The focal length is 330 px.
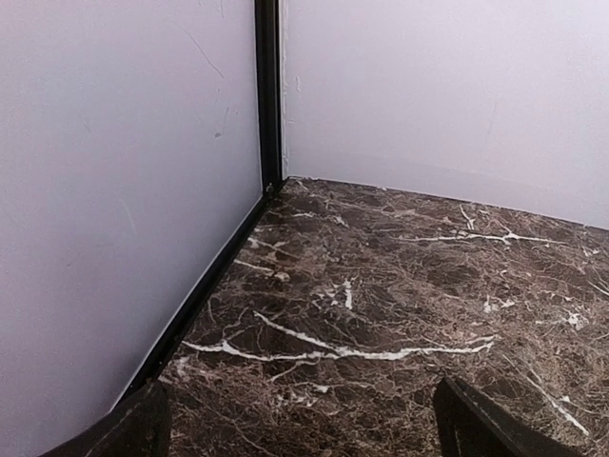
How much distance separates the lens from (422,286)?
325mm

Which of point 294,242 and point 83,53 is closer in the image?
point 83,53

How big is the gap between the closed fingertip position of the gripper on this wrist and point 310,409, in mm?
146

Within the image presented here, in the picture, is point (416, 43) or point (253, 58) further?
point (253, 58)

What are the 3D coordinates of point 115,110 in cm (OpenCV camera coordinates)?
(-14.2, -9.4, 21.9)

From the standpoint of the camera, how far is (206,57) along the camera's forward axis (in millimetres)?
330

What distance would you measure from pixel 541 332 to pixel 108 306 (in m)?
0.411

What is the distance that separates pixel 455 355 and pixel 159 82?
362 millimetres

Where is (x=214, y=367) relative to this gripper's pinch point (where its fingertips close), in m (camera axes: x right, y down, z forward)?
(-0.069, 0.059, 0.154)

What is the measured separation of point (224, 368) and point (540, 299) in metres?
0.340

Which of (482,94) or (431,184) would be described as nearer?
(482,94)

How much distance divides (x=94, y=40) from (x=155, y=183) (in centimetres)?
14.5

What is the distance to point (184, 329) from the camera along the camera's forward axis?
0.918 feet

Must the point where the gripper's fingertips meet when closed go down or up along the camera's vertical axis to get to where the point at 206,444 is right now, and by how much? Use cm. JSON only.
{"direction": "down", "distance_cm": 9.6}

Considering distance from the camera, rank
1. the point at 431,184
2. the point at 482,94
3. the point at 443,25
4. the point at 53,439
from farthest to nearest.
the point at 431,184, the point at 482,94, the point at 443,25, the point at 53,439

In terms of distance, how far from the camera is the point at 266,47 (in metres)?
0.447

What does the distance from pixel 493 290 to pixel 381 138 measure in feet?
0.975

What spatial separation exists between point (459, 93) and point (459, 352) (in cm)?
37.5

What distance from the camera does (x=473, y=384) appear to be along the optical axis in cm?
22.2

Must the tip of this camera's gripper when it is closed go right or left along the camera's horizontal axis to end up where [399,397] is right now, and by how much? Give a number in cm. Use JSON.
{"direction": "right", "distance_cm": 7.7}

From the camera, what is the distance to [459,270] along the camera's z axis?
1.119ft

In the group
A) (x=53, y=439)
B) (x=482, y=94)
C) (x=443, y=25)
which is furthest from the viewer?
(x=482, y=94)

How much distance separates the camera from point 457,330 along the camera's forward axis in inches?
10.69

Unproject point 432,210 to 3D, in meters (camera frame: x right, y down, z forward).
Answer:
(0.201, -0.028, 0.452)

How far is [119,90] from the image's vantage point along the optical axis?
0.713 ft

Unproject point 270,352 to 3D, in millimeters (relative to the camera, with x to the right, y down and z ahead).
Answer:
(-21, 103, 261)

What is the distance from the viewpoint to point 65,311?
0.633 feet
